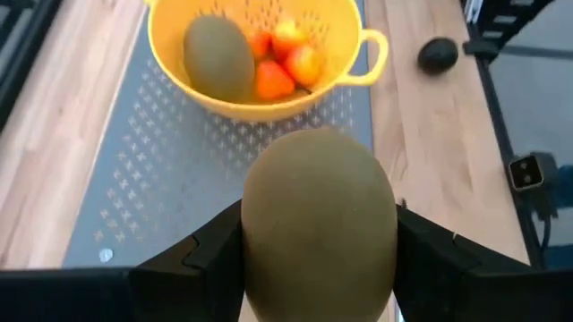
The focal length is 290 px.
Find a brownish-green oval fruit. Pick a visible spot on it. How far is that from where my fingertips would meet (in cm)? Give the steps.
Where the fingertips would meet: pixel (315, 214), depth ≈ 11.0 cm
Brownish-green oval fruit: pixel (319, 219), depth ≈ 7.4 cm
Forward = object depth - fingertip depth = 7.4 - 11.0 = -3.6 cm
Right of the fingertips ≈ -0.2 cm
Down from the fingertips ≈ -0.5 cm
Total distance = sqrt(forward^2 + right^2 + down^2) = sqrt((-3.6)^2 + (-0.2)^2 + (-0.5)^2) = 3.6 cm
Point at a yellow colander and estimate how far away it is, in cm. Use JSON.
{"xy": [327, 18], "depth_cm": 24.4}
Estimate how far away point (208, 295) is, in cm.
6.3
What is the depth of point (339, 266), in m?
0.073
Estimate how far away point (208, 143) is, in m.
0.244
